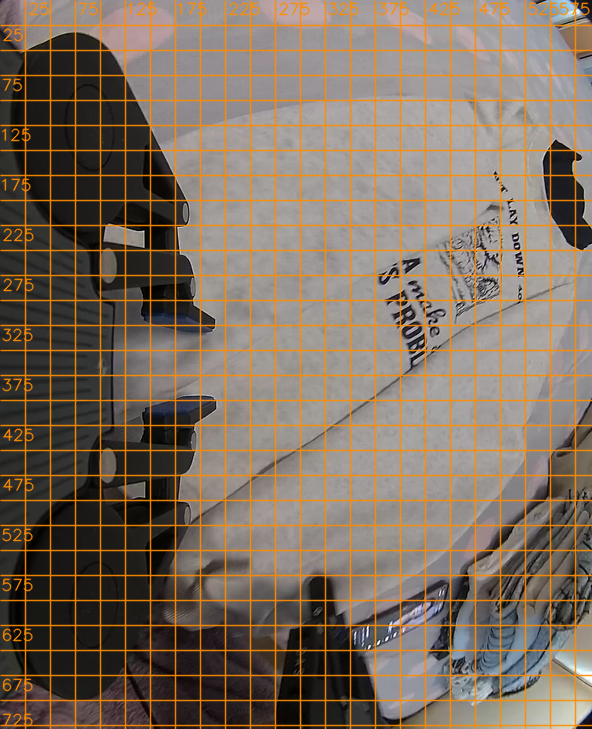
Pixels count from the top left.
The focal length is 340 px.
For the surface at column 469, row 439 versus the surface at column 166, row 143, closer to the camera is the surface at column 166, row 143.
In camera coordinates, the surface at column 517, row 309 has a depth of 291 millimeters.
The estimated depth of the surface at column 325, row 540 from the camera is 226 millimeters.
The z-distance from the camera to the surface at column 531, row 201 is 296 millimeters.
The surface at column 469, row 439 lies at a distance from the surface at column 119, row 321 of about 296 millimeters.
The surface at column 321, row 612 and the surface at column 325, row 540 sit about 56 millimeters from each other.
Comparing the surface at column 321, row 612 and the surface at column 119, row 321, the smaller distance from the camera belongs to the surface at column 119, row 321.
